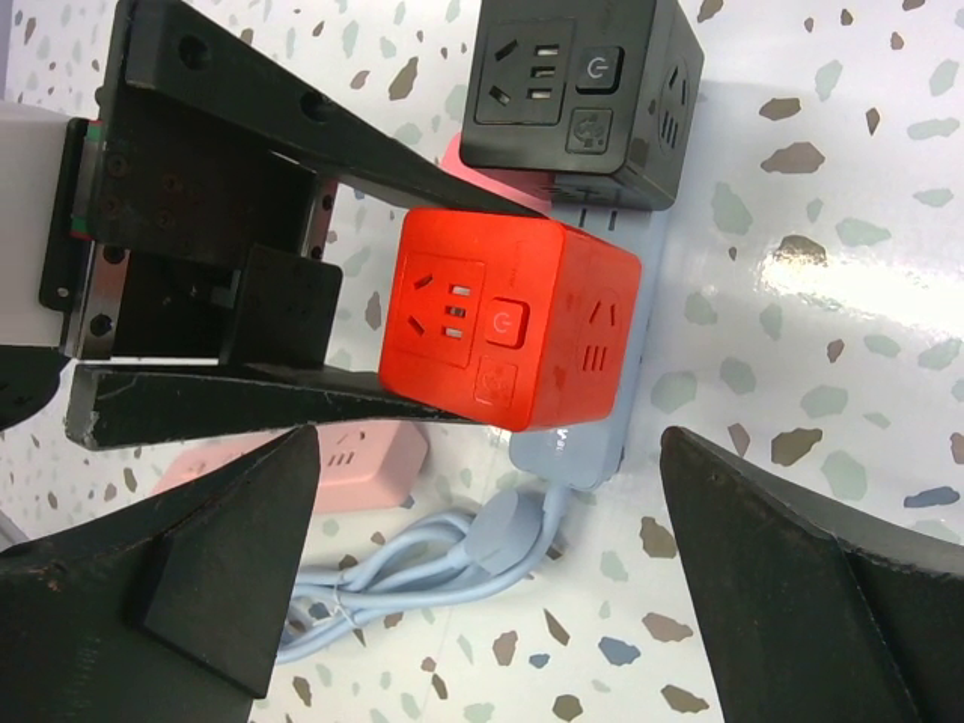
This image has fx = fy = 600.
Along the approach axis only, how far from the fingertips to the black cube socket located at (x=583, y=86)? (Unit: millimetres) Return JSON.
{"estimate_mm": 91}
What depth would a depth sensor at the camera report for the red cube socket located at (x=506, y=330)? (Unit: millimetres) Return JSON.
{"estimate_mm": 163}
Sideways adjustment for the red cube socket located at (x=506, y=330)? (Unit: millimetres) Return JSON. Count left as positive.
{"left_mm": -5}
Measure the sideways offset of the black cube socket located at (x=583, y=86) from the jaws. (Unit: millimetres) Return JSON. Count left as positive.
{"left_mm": -27}
